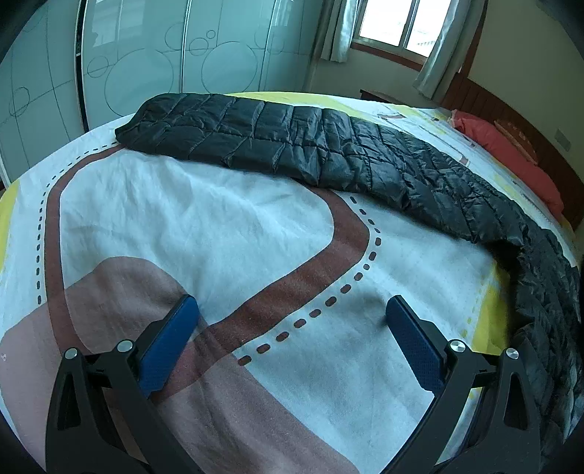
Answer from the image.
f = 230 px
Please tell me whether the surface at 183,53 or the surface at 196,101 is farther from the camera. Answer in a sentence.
That would be the surface at 183,53.

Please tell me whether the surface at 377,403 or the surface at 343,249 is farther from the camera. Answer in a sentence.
That would be the surface at 343,249.

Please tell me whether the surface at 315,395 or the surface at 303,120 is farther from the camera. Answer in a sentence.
That would be the surface at 303,120.

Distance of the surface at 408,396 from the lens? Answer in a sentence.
The depth is 8.3 cm.

